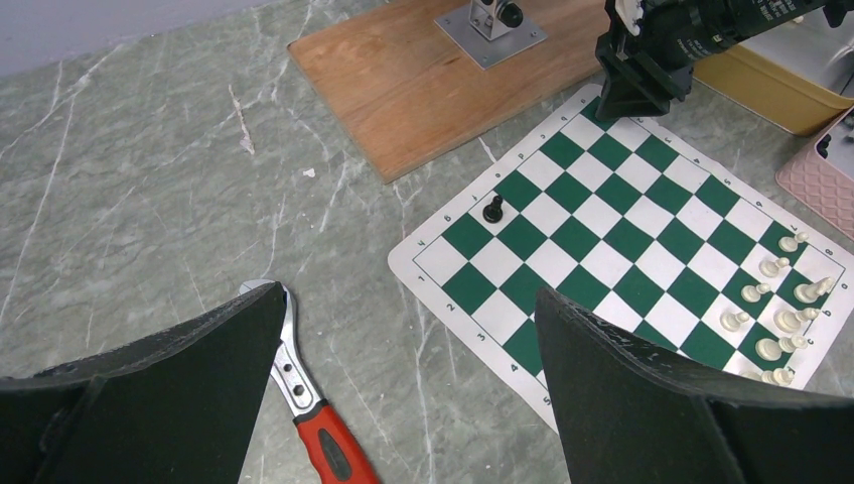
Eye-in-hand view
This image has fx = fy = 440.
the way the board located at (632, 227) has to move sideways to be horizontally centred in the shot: left.
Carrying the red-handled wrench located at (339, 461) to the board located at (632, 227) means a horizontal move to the right in the frame.
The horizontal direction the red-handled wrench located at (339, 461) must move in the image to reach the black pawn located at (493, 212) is right.
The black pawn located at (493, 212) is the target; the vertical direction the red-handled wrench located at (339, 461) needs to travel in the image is up.
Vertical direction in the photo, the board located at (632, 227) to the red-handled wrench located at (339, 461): down.
